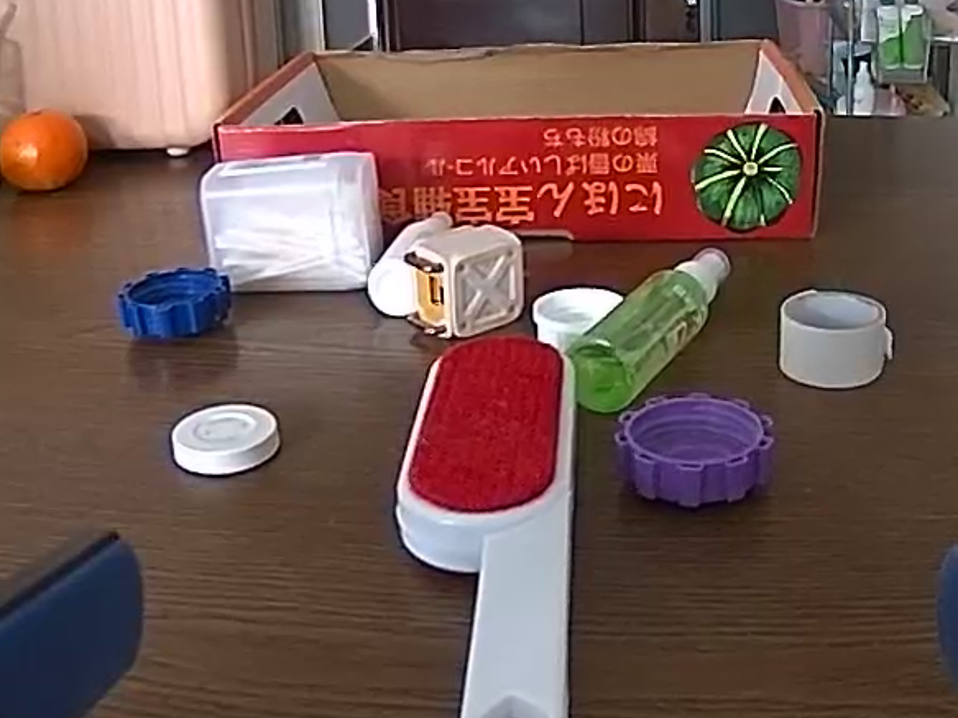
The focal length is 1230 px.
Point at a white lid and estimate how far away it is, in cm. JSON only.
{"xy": [225, 439], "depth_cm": 44.0}
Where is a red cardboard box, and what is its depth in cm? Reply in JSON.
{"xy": [526, 151], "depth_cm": 63.7}
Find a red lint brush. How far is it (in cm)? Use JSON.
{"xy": [493, 516], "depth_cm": 35.8}
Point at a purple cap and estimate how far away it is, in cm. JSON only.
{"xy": [694, 451], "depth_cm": 40.6}
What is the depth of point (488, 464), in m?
0.380
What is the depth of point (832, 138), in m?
0.828
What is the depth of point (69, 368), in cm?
52.5
